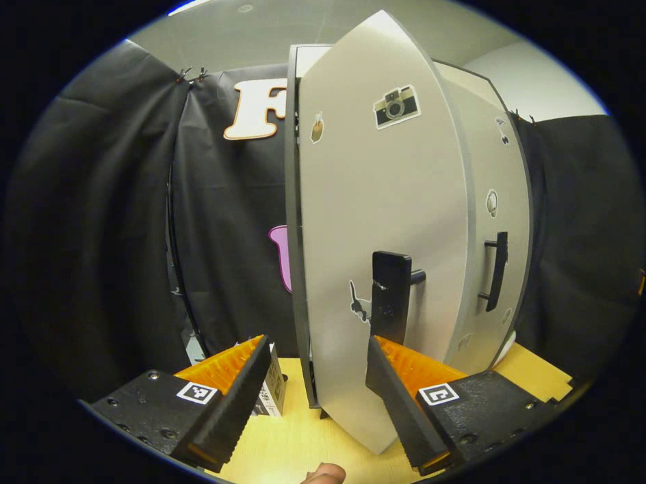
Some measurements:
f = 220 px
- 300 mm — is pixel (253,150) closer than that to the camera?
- No
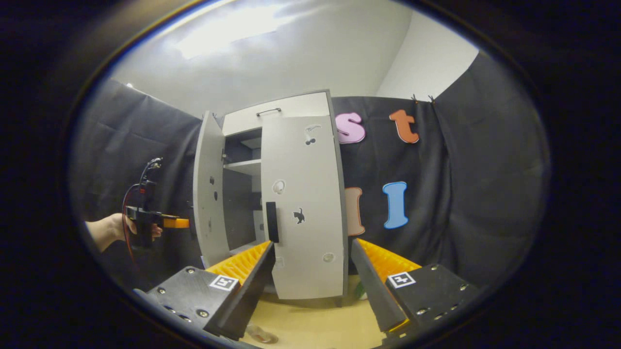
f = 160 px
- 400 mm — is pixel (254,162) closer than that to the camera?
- No
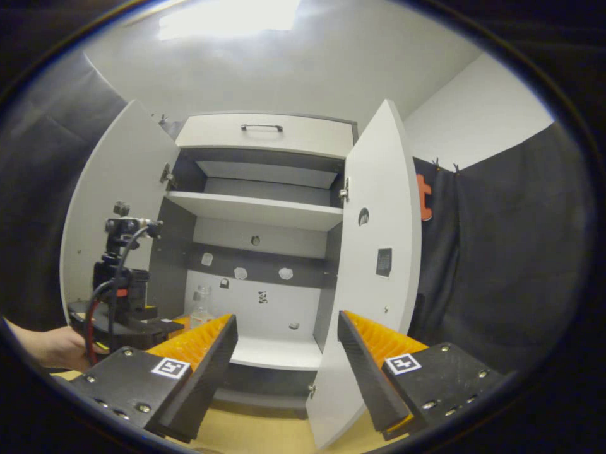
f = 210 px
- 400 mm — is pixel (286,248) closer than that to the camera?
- No
